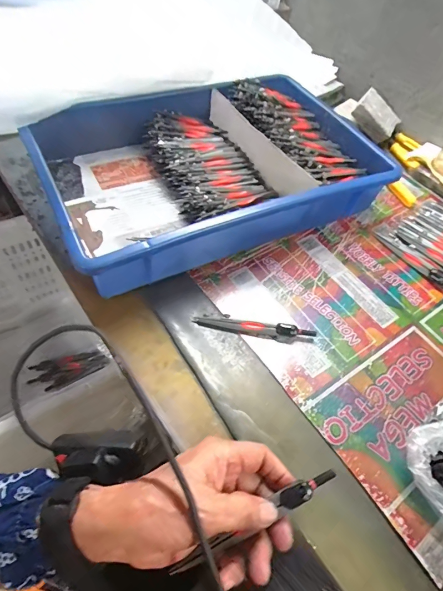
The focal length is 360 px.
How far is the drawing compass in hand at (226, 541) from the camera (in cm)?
25.4
